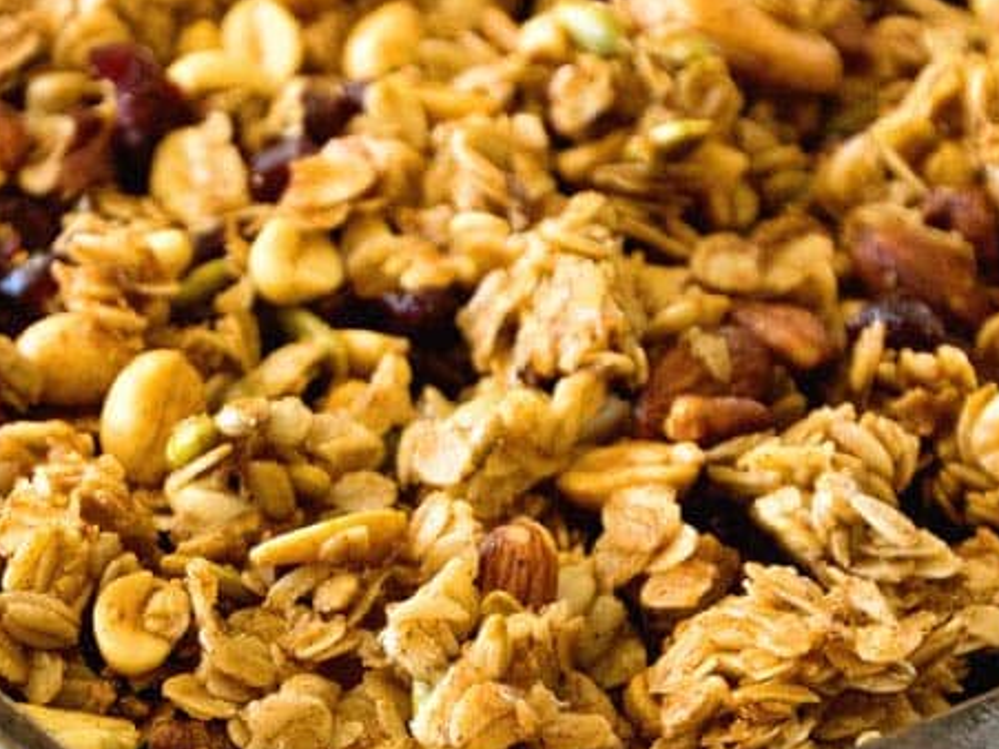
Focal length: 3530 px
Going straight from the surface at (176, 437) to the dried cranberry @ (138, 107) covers 5.3 centimeters.
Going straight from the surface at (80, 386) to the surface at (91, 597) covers 3.1 centimeters.
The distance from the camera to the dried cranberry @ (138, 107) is 41.2 centimeters.
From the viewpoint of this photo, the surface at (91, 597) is 36.4 centimeters away.
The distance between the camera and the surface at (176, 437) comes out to 37.5 centimeters.
